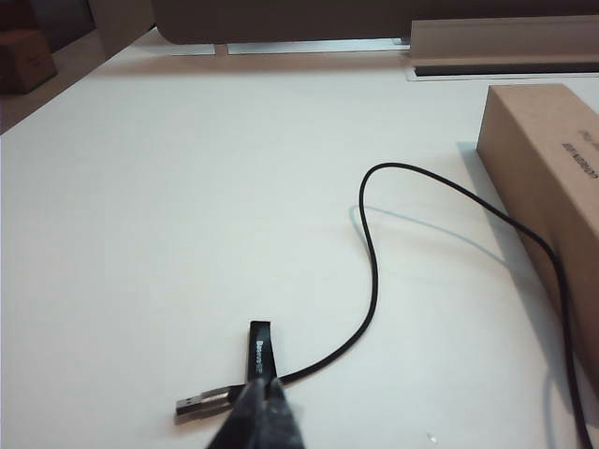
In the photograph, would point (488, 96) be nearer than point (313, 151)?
Yes

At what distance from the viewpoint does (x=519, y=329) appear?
253 millimetres

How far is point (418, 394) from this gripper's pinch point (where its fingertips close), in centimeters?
15.3

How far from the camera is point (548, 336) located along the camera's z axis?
0.814 ft

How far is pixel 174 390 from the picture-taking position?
231 mm

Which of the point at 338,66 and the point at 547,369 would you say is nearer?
the point at 547,369

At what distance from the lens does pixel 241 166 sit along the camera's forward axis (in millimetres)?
425

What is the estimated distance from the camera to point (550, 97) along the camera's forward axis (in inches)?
14.32

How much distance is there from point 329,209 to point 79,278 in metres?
0.20

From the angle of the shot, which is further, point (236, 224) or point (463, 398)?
point (236, 224)

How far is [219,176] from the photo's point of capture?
1.355ft

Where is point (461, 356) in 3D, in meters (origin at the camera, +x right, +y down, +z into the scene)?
(0.087, 0.074, 0.240)

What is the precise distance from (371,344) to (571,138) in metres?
0.21

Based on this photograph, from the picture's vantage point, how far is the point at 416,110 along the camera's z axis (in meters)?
0.52

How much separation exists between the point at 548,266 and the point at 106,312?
28.6 cm

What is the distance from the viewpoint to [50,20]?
2462 mm

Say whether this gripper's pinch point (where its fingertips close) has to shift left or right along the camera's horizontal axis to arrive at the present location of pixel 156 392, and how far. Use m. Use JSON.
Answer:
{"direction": "left", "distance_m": 0.072}

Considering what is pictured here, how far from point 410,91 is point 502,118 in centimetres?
23.1

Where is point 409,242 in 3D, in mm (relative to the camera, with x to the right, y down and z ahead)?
(77, 13, 320)

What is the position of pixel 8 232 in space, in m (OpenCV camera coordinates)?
(-0.248, 0.006, 0.354)

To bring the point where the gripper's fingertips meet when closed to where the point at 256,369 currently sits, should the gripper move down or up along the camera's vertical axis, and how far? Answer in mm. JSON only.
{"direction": "down", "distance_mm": 38}

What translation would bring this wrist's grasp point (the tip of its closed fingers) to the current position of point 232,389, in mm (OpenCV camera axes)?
(-30, 47, 126)

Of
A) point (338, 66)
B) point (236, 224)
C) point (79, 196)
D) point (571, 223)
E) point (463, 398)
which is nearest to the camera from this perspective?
point (463, 398)

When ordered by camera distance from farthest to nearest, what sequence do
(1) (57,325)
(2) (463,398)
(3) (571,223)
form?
(1) (57,325) → (3) (571,223) → (2) (463,398)

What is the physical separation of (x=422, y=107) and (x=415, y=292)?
0.32m

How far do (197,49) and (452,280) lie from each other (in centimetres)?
68.4

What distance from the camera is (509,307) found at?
266 millimetres
